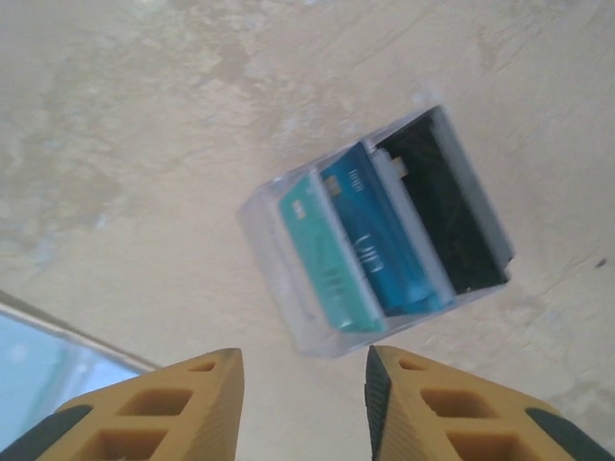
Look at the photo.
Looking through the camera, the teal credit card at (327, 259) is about 21.6 cm away.
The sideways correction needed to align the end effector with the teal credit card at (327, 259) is 1.0 cm to the right.
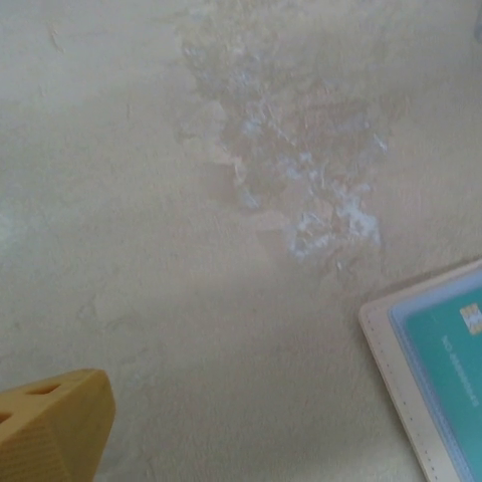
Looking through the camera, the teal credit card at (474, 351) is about 15.3 cm away.
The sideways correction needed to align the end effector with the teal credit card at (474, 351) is 6.8 cm to the right.
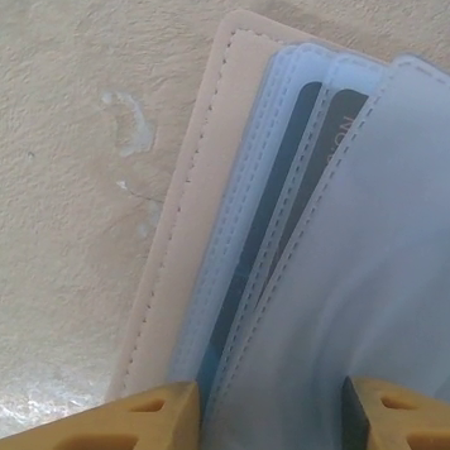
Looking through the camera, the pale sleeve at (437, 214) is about 9.2 cm away.
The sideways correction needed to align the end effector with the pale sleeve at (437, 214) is 3.0 cm to the right.
